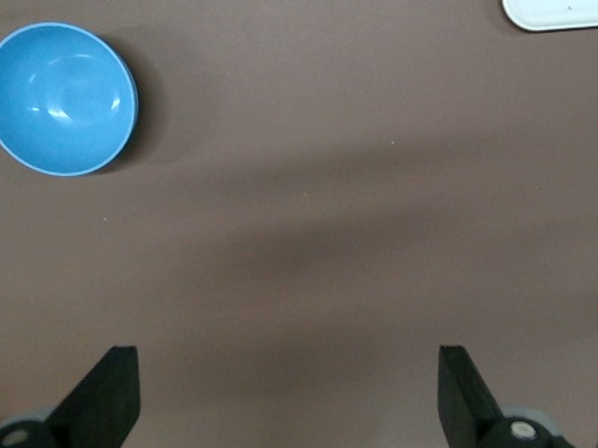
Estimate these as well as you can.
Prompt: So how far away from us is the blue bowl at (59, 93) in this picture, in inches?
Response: 18.9 inches.

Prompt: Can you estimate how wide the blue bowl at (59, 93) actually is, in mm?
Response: 133 millimetres.

